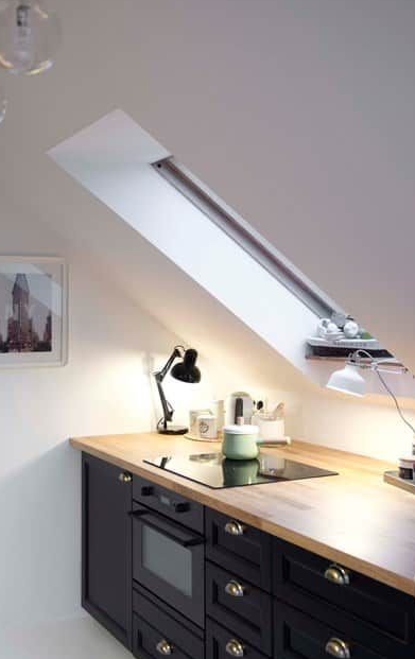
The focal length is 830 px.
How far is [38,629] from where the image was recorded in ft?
12.2

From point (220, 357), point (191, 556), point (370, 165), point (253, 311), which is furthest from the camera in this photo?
point (220, 357)

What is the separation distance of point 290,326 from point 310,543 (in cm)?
142

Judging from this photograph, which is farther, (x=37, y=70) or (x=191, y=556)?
(x=191, y=556)

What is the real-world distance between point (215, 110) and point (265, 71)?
0.94 feet

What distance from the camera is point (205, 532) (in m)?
2.72

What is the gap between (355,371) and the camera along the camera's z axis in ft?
9.42

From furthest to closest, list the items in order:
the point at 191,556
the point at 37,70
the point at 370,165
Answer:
the point at 191,556 > the point at 370,165 > the point at 37,70

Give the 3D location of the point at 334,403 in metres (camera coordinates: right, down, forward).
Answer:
(0.52, 0.31, 3.45)

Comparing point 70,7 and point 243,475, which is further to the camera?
point 243,475

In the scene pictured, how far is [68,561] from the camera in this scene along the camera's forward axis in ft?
12.7

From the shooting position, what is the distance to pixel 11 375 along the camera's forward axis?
373cm

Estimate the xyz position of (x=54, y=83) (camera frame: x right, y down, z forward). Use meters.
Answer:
(-0.46, -0.75, 2.54)

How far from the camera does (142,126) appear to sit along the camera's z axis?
2478mm

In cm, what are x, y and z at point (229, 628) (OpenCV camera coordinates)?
(7, 93, 256)

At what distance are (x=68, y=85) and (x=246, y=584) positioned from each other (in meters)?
1.58

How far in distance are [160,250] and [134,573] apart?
4.20 feet

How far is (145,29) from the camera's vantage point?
2043 millimetres

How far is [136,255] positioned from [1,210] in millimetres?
681

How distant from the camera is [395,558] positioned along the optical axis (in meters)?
1.94

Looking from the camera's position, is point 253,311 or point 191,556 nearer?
point 191,556

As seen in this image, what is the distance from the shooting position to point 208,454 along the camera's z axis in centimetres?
339

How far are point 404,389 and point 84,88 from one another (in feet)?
4.94
